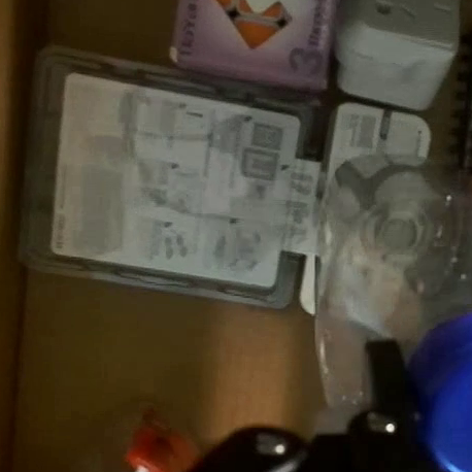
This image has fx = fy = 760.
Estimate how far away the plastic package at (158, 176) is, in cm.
32.6
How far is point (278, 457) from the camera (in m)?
0.116
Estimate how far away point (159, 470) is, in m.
0.313
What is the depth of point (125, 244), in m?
0.340
